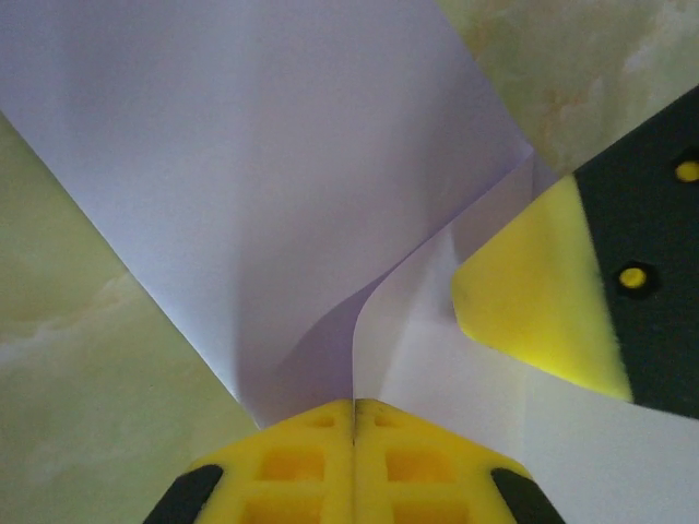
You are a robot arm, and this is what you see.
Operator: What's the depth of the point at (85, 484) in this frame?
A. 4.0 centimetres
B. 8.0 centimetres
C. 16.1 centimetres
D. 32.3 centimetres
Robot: B. 8.0 centimetres
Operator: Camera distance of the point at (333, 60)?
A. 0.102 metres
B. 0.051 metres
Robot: A. 0.102 metres
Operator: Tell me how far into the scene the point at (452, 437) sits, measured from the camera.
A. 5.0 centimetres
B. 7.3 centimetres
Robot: B. 7.3 centimetres
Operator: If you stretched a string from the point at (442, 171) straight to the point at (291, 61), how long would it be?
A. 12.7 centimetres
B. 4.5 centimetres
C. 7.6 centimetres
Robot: B. 4.5 centimetres
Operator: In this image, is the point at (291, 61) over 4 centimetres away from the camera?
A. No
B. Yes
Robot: B. Yes
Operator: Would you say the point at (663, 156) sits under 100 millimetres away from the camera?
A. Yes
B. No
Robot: A. Yes
